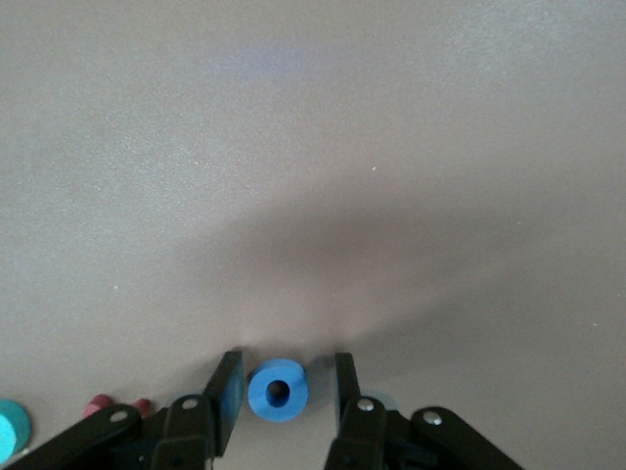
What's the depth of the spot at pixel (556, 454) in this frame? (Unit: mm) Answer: about 174 millimeters
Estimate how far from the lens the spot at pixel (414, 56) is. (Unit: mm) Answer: about 155 millimeters
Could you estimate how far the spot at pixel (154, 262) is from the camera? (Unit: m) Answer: about 0.157 meters
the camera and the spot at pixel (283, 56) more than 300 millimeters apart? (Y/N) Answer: N
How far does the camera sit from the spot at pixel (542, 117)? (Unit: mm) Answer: about 160 millimeters
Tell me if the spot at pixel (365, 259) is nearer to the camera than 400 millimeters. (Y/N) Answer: Y
